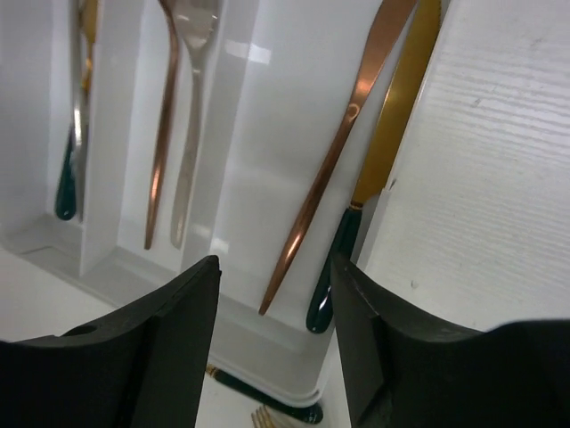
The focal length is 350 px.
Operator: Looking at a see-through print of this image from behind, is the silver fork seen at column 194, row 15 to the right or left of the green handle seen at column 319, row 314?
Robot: Right.
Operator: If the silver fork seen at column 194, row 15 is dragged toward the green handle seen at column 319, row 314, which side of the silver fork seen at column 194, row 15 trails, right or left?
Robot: Left.
